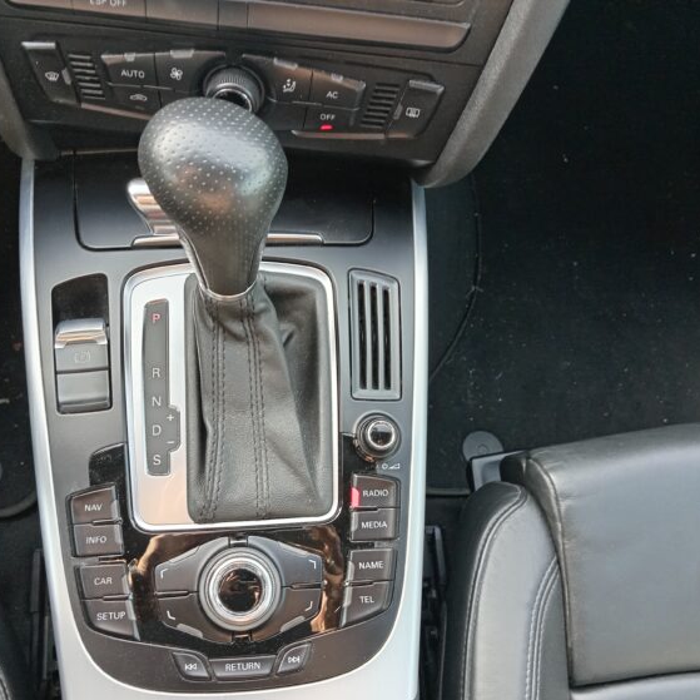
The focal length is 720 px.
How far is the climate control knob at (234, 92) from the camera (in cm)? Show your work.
Edge pixels: (205, 80), (264, 100)
Actual size ~ 3.2 cm
Size in pixels = sqrt((264 - 205)**2 + (100 - 80)**2) = 62 px
Depth = focal length * actual size / size in pixels = 720 * 3.2 / 62 = 37.2 cm
